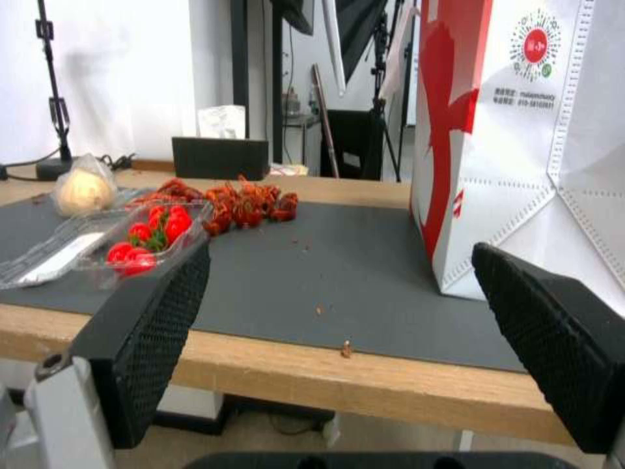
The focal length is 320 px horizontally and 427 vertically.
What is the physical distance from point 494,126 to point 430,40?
14.3 cm

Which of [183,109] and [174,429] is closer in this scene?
[183,109]

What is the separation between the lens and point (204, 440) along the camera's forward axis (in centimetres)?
117.0

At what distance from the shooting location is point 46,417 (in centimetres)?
6.6

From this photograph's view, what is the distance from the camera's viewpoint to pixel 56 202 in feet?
1.719

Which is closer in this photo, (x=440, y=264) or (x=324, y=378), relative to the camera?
(x=324, y=378)

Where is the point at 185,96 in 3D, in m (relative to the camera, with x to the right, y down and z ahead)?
(-0.357, -0.294, 0.876)

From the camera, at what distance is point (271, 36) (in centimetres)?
133.7

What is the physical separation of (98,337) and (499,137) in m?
0.335

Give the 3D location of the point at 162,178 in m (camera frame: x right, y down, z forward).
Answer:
(-0.391, -0.113, 0.812)

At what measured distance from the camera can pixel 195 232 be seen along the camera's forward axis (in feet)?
1.419

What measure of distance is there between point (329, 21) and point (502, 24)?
3.633 feet

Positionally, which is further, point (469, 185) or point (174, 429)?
point (174, 429)

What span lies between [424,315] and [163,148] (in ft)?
2.730

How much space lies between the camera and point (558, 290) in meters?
0.087

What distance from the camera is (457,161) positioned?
0.322 metres

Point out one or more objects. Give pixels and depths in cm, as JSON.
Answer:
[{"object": "small pale plastic-wrapped wad", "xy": [81, 189], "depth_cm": 51.9}, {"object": "takeout bag", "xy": [521, 144], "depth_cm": 30.1}]

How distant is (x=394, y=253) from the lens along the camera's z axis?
1.444 ft
